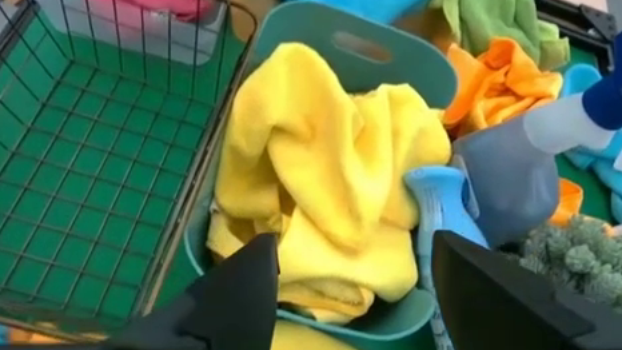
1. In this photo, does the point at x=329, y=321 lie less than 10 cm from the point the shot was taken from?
no
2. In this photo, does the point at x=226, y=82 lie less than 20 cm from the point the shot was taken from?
no
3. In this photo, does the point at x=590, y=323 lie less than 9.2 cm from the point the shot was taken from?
yes
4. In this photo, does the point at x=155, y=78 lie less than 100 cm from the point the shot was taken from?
yes
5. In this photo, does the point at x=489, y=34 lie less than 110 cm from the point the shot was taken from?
yes
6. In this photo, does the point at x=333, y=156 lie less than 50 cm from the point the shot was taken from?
yes
